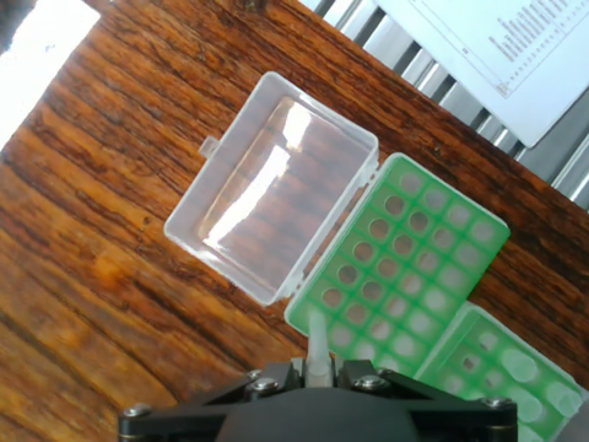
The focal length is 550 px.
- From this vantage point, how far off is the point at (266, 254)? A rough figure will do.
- Close to 44cm.
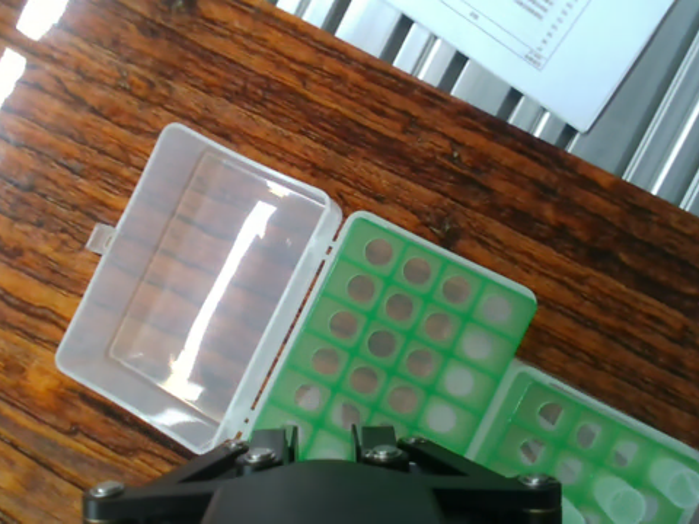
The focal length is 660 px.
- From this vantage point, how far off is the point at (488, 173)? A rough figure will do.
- Close to 41cm.
